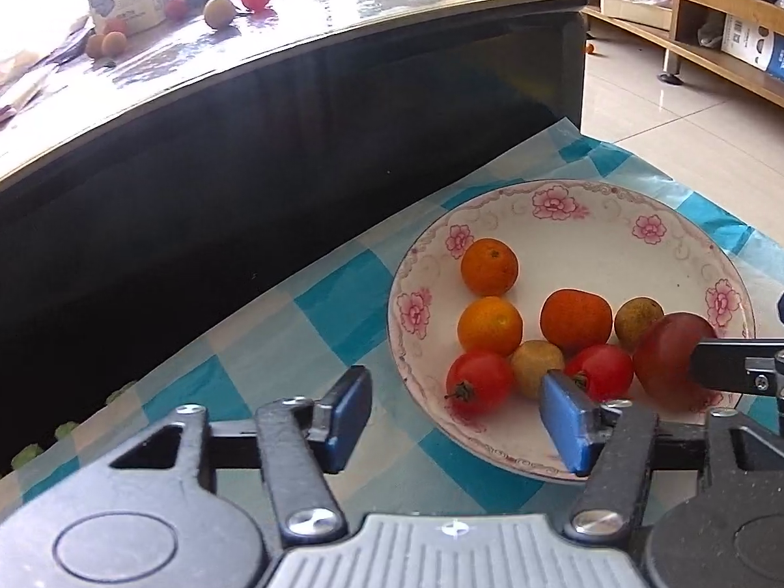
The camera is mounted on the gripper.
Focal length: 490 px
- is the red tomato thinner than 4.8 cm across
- Yes
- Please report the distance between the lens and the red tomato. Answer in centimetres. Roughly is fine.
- Approx. 20 cm
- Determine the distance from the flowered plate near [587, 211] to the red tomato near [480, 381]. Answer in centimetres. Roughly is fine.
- Approx. 14 cm
